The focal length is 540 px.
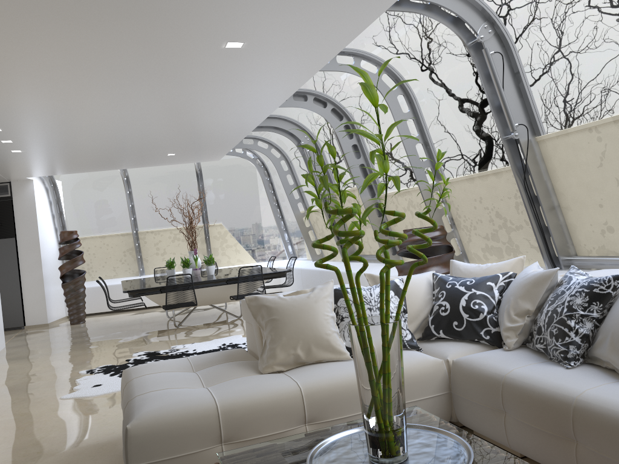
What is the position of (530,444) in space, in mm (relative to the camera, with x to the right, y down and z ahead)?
(1074, 1036, 2605)

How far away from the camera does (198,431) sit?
2693mm

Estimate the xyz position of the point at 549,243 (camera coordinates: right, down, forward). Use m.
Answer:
(2.17, 0.11, 4.83)

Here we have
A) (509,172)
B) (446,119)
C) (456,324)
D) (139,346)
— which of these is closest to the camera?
(456,324)

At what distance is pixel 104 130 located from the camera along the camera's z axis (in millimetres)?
6971

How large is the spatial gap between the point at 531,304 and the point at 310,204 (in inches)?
293

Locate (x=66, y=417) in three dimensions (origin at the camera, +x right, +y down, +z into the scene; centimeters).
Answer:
(-198, 152, 437)

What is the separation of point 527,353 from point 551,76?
249 centimetres

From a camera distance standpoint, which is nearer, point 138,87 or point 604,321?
point 604,321

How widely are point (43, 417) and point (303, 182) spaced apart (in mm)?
6659

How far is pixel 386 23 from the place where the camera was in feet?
17.0

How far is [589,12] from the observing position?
388 cm

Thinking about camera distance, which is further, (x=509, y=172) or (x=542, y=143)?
(x=509, y=172)

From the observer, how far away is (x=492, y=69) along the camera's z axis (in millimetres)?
4535

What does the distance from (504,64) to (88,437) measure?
14.6 ft

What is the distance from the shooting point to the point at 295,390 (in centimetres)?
291

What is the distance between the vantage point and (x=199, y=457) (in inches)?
106

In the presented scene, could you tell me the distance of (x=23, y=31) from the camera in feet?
12.3

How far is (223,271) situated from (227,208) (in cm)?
268

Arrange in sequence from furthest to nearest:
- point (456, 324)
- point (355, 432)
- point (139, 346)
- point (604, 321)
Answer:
point (139, 346)
point (456, 324)
point (604, 321)
point (355, 432)

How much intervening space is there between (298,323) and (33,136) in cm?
533

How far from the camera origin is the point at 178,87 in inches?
214

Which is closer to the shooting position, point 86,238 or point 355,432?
point 355,432
